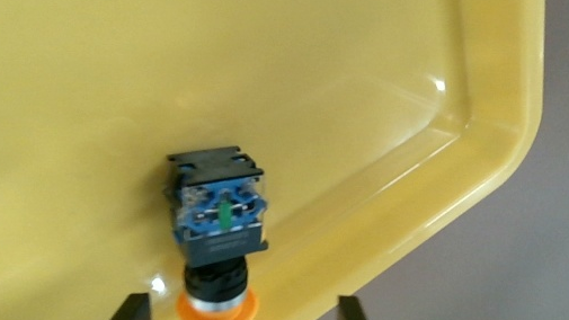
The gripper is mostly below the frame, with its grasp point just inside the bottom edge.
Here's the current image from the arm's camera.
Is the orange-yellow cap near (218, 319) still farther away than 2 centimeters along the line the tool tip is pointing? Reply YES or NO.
YES
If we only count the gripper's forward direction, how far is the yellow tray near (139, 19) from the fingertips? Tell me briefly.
1.0 centimeters along the approach axis.
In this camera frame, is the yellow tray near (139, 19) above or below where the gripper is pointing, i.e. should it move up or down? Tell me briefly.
Move the hand up.
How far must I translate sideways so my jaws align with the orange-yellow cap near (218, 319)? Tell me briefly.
Just about 1.6 centimeters left.
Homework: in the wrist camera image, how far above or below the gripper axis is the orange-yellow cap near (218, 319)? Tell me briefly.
Target offset 2.0 centimeters down.
